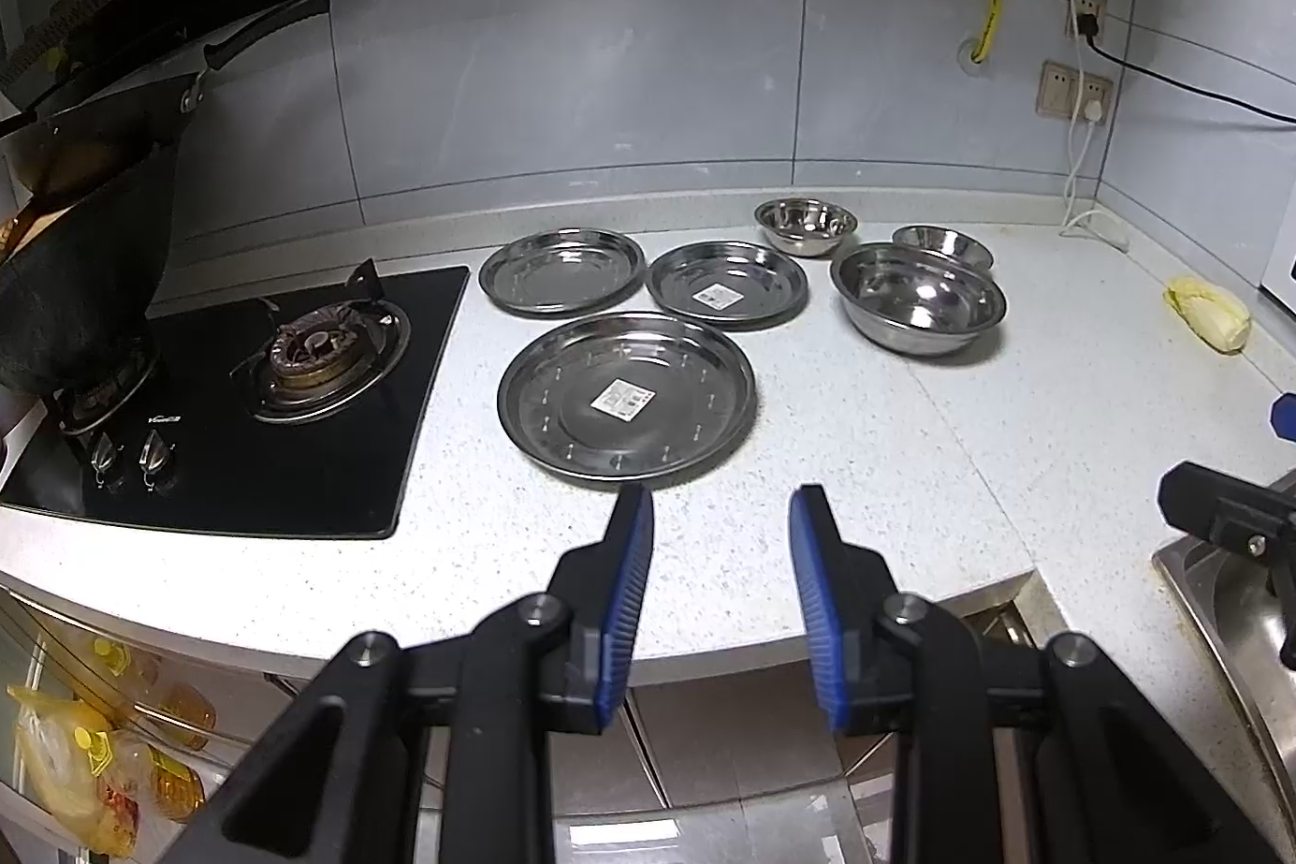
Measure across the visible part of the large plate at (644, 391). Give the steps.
Real size ≈ 20.1 cm
Edges: (497, 396), (755, 396)
Size in pixels = 755 − 497 = 258 px
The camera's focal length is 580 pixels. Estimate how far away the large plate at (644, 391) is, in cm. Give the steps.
Distance = focal length × real size / size in pixels = 580 × 20.1 / 258 = 45.2 cm
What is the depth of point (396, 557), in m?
0.313
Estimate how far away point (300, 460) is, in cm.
36.4
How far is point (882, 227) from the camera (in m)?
0.749
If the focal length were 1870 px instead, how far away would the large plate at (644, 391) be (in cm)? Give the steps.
Distance = focal length × real size / size in pixels = 1870 × 20.1 / 258 = 145.7 cm
